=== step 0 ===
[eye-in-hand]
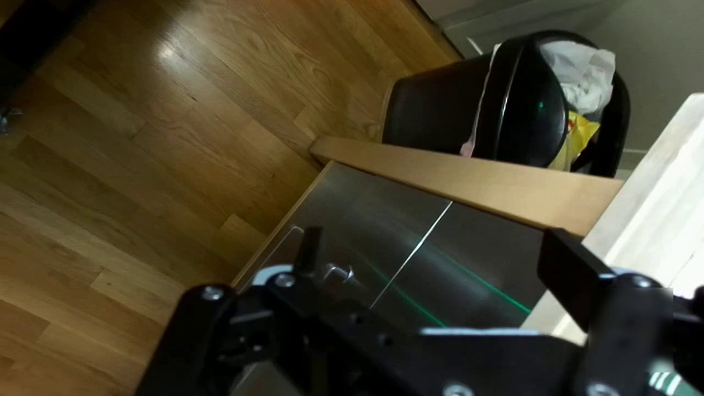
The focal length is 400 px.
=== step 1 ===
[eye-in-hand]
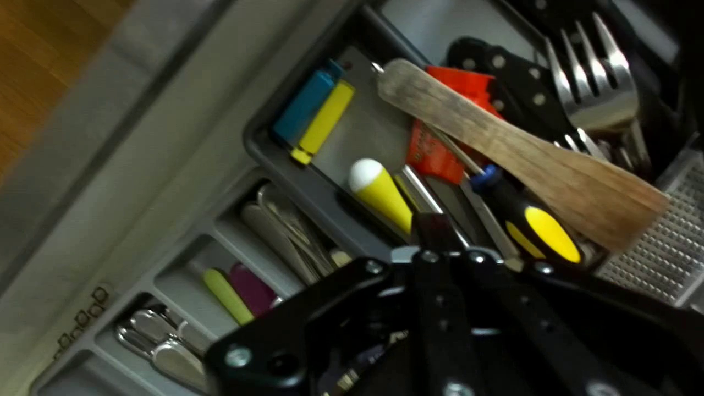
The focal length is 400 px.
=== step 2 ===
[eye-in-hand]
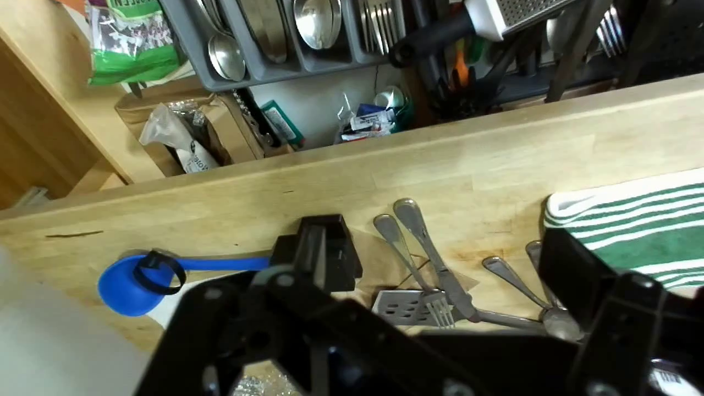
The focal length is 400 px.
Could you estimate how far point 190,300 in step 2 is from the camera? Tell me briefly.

105 mm or so.

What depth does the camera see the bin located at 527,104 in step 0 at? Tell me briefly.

It's 712 mm away.

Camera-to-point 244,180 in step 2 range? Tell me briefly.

It's about 418 mm away.

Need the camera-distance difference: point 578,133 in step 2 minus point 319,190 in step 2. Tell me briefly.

I'd say -79 mm.

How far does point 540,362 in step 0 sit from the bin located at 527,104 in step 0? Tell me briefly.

708 mm or so.

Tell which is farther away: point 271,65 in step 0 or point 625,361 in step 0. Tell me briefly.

That's point 271,65 in step 0.

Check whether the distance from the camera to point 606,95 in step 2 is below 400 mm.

Yes.

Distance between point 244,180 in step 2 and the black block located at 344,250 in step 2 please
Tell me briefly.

It's about 128 mm.

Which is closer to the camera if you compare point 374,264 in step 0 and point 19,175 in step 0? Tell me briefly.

Point 374,264 in step 0, I think.

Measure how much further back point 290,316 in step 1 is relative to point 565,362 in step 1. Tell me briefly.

Something like 22 mm.

